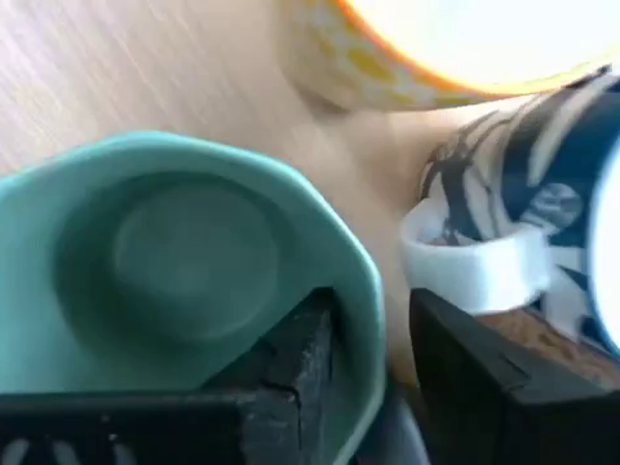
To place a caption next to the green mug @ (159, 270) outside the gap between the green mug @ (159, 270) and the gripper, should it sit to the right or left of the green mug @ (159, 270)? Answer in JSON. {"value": "left"}
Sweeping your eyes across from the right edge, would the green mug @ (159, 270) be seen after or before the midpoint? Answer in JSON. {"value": "after"}
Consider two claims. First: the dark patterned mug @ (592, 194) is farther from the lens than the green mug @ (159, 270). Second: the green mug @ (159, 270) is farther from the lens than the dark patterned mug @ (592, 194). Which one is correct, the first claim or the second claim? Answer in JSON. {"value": "the second claim"}
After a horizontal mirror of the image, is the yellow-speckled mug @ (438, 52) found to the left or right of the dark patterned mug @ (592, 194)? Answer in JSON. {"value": "right"}
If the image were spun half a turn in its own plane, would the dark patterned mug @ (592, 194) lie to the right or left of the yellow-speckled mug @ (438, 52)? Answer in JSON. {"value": "left"}
